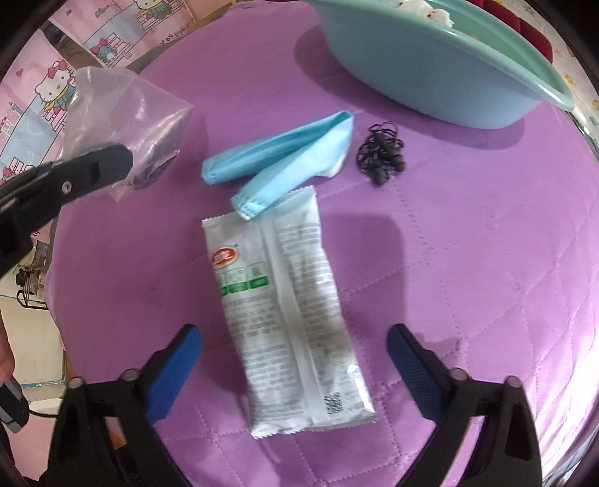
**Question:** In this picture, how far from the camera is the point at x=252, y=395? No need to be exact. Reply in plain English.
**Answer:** Somewhere near 0.11 m.

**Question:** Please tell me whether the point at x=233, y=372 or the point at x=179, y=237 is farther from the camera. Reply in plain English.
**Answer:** Farther: the point at x=179, y=237

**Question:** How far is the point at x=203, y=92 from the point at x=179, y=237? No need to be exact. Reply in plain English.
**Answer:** I get 0.16 m.

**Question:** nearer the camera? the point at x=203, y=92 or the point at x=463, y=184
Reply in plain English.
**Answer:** It looks like the point at x=463, y=184 is nearer.

